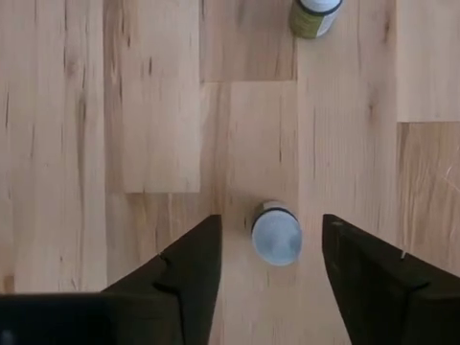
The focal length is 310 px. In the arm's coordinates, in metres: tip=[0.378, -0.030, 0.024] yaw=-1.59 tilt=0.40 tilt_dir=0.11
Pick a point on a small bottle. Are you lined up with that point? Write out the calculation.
Small bottle: pixel (308, 24)
Spot straight below the gripper: (272, 226)
Gap right in the picture ≈ 0.015 m
Gap up in the picture ≈ 0.079 m
Picture right, in the arm's axes = (cos(yaw), sin(yaw)) = (cos(-1.59), sin(-1.59)) = (-0.019, -1.000)
Picture up, in the arm's axes = (-sin(yaw), cos(yaw)) = (1.000, -0.019)
Move = gap right × picture right + gap up × picture up = 0.015 × (-0.019, -1.000) + 0.079 × (1.000, -0.019) = (0.079, -0.017) m
Target = tip + move = (0.378, -0.030) + (0.079, -0.017) = (0.457, -0.047) m
Length of the move = √(0.079² + (-0.017)²) = 0.081 m
Lined up (within 0.02 m)? 0.081 ≥ 0.02, so no
